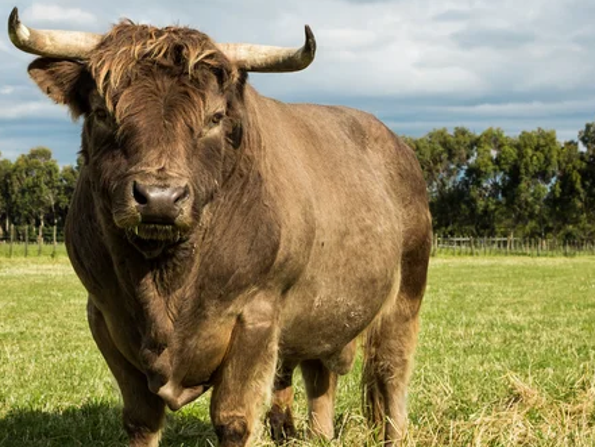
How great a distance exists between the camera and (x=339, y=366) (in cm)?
624

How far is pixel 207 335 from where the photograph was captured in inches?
167

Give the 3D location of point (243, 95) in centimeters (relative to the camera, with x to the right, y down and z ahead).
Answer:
(-29, -69, 445)

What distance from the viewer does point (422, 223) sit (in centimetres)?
697

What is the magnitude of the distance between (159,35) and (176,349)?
5.19ft

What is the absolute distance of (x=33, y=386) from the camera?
29.4 feet

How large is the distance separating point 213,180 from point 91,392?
207 inches

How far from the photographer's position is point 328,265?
5.20m

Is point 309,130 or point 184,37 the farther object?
point 309,130

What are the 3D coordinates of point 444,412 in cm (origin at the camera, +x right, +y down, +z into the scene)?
(126, 162, 709)

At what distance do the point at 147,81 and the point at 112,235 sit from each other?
787mm

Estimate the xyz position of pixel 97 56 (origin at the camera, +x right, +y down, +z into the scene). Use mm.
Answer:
(-988, -827, 4071)

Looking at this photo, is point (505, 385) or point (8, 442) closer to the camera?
point (8, 442)

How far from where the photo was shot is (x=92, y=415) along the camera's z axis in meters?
7.34

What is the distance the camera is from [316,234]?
4987 millimetres

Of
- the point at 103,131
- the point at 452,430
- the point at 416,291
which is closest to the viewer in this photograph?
the point at 103,131

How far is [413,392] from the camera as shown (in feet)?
26.0

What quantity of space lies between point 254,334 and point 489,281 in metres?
27.8

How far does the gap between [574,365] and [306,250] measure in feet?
22.7

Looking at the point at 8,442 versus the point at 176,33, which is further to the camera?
the point at 8,442

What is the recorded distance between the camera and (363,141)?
22.1ft

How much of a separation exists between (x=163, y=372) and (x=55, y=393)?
4.72 m

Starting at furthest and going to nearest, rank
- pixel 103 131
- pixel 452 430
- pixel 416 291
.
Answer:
pixel 416 291
pixel 452 430
pixel 103 131
